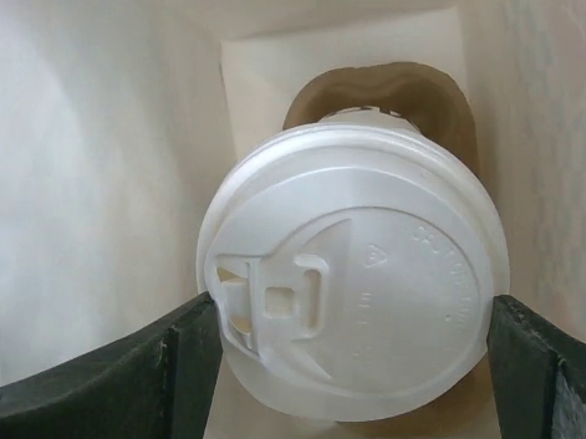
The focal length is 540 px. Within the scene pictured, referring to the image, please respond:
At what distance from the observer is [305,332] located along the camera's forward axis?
14.6 centimetres

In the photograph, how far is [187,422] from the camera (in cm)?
12.2

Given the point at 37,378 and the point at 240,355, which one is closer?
the point at 37,378

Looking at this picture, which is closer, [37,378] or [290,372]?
[37,378]

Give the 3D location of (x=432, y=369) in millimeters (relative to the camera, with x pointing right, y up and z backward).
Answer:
(39, -42, -145)

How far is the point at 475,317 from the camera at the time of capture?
138 mm

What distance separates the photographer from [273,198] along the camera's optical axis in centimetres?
13.2

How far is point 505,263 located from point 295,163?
62mm

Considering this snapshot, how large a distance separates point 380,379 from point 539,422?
6.1 cm

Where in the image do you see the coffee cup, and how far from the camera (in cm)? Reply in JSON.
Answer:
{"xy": [353, 249], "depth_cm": 13.6}

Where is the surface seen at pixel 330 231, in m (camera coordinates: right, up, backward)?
(0.010, -0.003, -0.135)

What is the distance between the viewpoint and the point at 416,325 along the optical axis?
141mm

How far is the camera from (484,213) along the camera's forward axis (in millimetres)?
134

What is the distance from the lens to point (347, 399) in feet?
0.498

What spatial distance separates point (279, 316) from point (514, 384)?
0.205ft

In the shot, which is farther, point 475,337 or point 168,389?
point 475,337

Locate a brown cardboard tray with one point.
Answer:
(453, 105)

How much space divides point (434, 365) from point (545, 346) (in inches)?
2.10

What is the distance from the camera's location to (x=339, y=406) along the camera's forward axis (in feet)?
0.504
